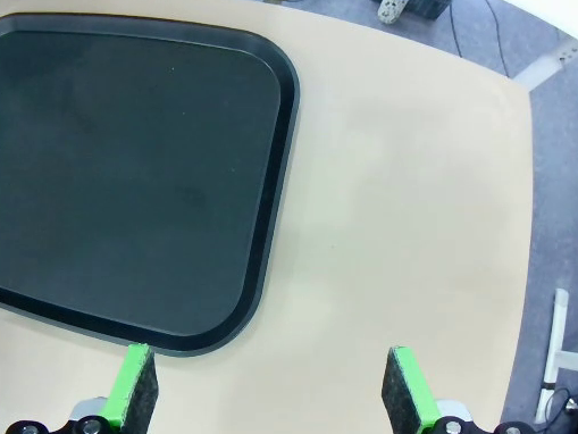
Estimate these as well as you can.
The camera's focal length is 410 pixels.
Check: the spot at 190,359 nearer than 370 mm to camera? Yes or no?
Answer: Yes.
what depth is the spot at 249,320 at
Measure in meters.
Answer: Approx. 0.289 m.
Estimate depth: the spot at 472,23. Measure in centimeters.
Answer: Approx. 143.4 cm.
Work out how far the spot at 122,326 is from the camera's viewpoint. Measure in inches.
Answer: Approx. 11.2 in.
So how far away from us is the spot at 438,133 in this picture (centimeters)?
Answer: Approx. 34.9 cm.
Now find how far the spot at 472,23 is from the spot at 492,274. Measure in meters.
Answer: Approx. 1.501 m.
